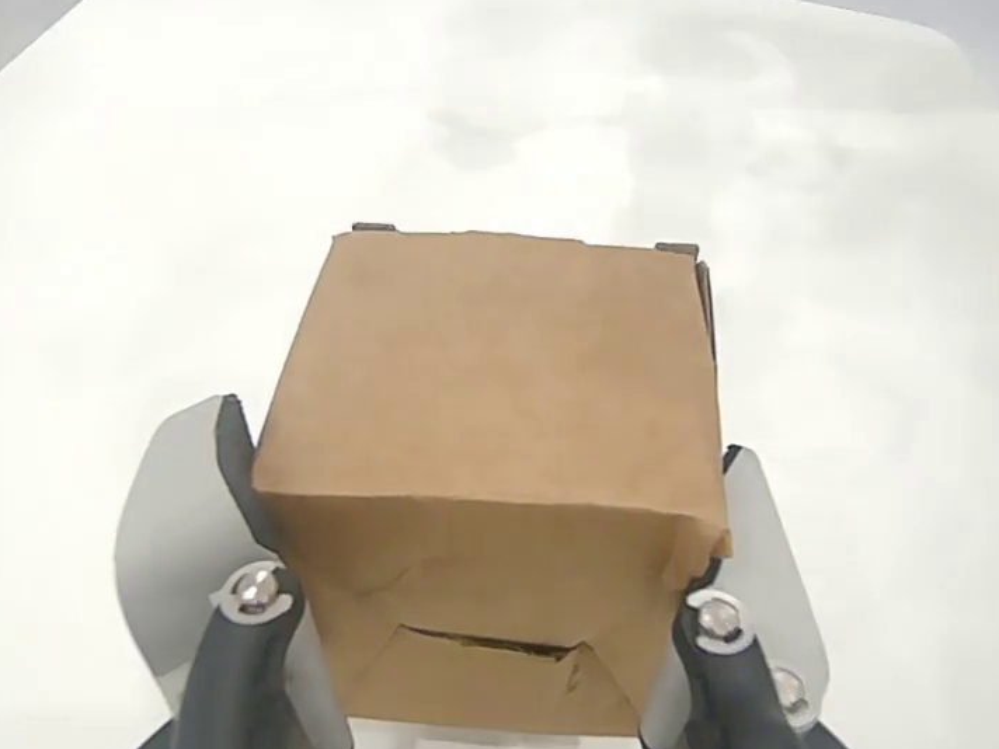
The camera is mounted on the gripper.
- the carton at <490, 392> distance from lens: 11.5 centimetres
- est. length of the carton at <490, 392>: 10.4 centimetres
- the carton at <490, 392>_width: 7.2 centimetres
